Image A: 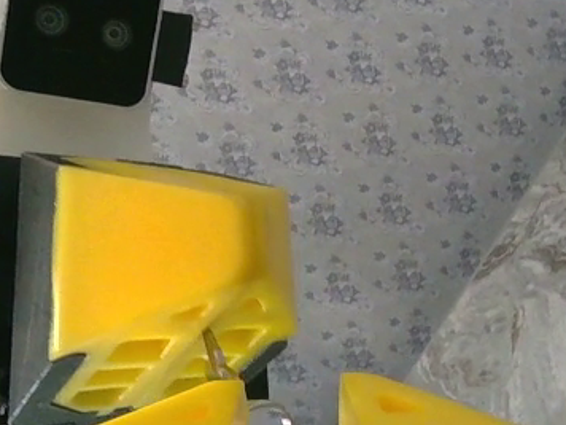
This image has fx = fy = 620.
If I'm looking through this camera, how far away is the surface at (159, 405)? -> 8.3 centimeters.
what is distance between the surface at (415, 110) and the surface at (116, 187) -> 67.8 centimeters.
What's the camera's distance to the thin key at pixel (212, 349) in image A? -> 11.9 centimeters.
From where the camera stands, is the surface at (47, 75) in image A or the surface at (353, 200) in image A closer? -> The surface at (47, 75) in image A.
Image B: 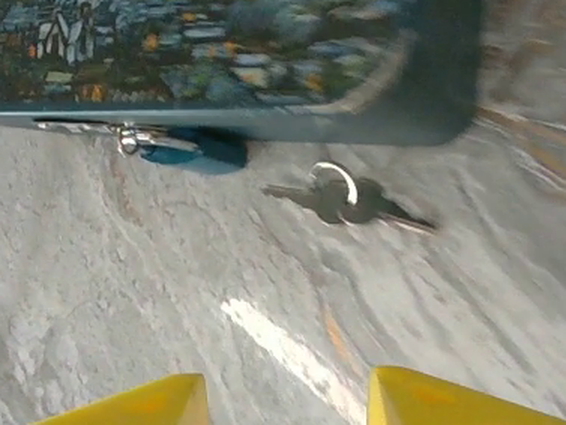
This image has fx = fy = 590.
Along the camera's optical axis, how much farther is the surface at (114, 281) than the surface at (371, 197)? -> 4.7 centimeters.
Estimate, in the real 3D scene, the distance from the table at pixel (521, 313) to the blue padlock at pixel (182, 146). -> 10.3 centimeters.
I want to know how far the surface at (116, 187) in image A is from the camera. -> 11.0 centimeters.
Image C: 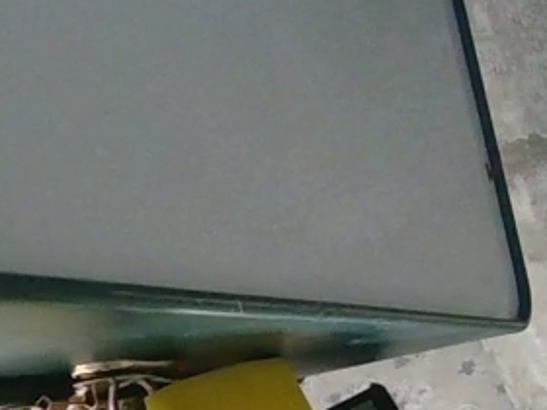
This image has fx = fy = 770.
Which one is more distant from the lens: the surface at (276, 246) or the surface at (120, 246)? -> The surface at (276, 246).
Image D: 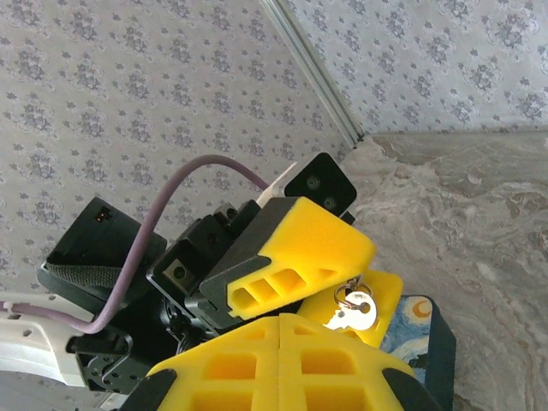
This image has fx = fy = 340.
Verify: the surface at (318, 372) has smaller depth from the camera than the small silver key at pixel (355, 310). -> Yep.
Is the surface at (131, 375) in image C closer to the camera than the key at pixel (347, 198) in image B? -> Yep.
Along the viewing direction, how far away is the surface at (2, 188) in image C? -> 7.8 centimeters.
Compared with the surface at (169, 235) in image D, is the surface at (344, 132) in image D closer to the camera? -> Nope.
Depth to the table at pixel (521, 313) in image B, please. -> 15.4 centimeters.
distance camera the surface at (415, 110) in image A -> 75.0 centimeters.
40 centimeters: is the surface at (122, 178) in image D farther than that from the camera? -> Yep.
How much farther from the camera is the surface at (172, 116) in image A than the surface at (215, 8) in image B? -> 59.2 centimeters.
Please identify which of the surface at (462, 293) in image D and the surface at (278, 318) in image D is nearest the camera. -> The surface at (278, 318) in image D.
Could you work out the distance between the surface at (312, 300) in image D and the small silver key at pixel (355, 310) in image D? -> 2.8 centimeters.
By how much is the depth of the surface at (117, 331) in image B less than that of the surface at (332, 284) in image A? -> 54.4 centimeters.
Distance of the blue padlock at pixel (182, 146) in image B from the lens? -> 16.9 centimeters.
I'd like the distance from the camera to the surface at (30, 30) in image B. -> 13.4 centimeters.
